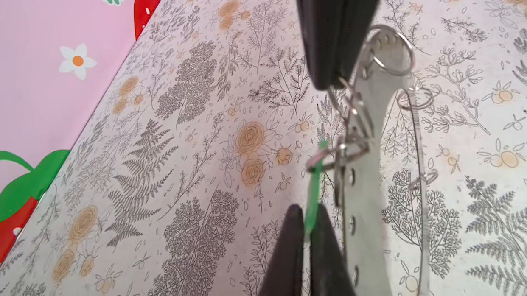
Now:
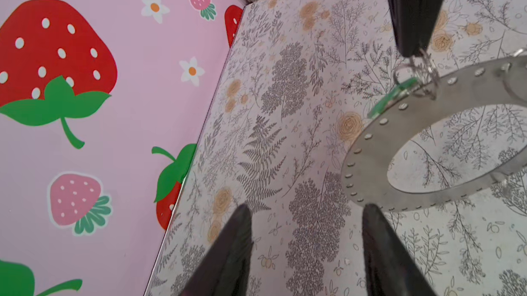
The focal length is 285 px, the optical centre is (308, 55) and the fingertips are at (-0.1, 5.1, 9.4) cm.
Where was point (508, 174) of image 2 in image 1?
[400, 197]
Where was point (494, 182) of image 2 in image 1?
[386, 206]
